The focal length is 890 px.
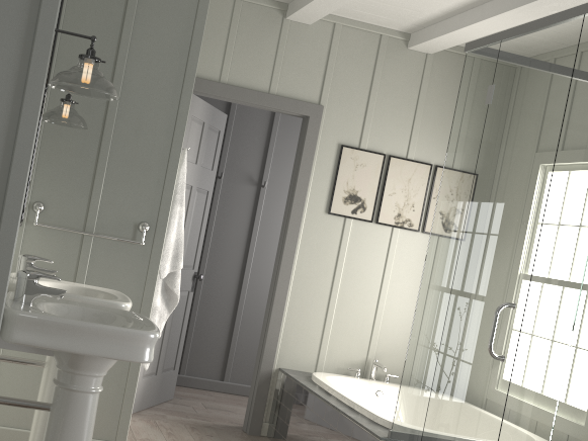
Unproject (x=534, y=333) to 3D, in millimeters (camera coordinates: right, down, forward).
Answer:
(868, 412, 3359)

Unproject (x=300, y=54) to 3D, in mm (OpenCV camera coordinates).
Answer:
(34, -1070, 5841)

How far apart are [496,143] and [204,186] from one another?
2782 millimetres

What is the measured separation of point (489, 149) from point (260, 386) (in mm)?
2550

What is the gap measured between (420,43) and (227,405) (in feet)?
9.58

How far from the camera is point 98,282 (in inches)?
177

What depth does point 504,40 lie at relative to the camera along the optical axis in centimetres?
401

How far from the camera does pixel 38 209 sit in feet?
14.3

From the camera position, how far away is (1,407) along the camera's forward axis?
4368 millimetres

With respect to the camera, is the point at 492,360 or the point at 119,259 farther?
the point at 119,259

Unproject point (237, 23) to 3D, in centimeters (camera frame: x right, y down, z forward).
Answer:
(-36, -125, 571)

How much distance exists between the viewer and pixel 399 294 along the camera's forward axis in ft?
20.0

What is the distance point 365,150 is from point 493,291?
2.43 metres

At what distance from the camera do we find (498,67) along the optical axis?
4013 millimetres

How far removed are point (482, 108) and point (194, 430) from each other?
9.11 feet

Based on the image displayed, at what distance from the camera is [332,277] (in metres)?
5.96

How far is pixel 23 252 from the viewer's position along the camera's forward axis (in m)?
4.38

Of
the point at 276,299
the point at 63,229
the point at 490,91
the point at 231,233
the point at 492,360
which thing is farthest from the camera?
the point at 231,233

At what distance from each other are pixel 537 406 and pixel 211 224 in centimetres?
411

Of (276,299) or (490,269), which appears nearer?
(490,269)

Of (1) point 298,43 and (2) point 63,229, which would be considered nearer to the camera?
(2) point 63,229

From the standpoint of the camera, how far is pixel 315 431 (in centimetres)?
506

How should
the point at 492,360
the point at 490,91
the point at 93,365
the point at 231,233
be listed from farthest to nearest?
the point at 231,233 > the point at 490,91 > the point at 492,360 > the point at 93,365
